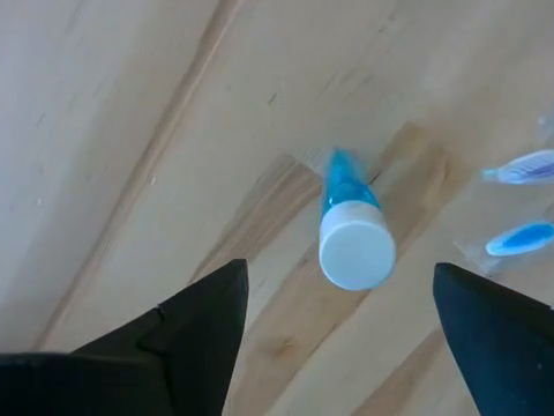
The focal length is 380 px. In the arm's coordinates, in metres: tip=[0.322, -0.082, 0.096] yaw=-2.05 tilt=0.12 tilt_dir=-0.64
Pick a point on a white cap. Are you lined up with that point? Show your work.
White cap: pixel (357, 245)
Spot straight below the gripper: (342, 277)
Offset right in the image ≈ 0.004 m
Offset up in the image ≈ 0.010 m
Image right, in the arm's axes = (cos(yaw), sin(yaw)) = (cos(-2.05), sin(-2.05)) = (-0.461, -0.887)
Image up, in the arm's axes = (-sin(yaw), cos(yaw)) = (0.887, -0.461)
Move = offset right * image right + offset up * image up = 0.004 * (-0.461, -0.887) + 0.010 * (0.887, -0.461) = (0.007, -0.008) m
New position = tip + move = (0.322, -0.082) + (0.007, -0.008) = (0.329, -0.090) m
Length of the move = sqrt(0.007^2 + (-0.008)^2) = 0.011 m
Lined up (within 0.02 m)? 0.011 < 0.02, so yes
